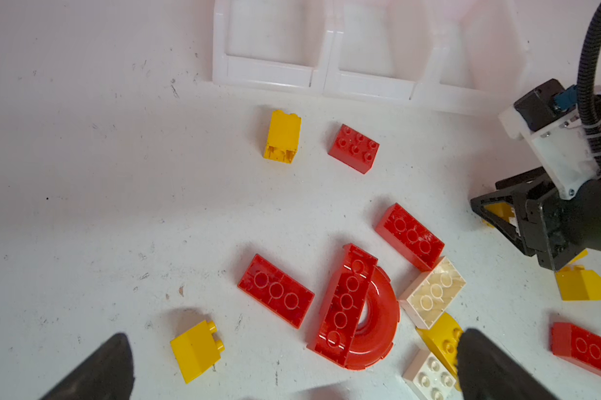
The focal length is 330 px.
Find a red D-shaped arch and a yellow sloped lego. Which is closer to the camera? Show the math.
Red D-shaped arch: pixel (356, 310), depth ~ 30.0 cm
Yellow sloped lego: pixel (198, 349), depth ~ 25.8 cm
Comparison: 25.8 < 30.0
Closer: yellow sloped lego
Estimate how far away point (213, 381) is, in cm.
27.6
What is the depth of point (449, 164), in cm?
40.0
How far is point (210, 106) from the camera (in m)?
0.363
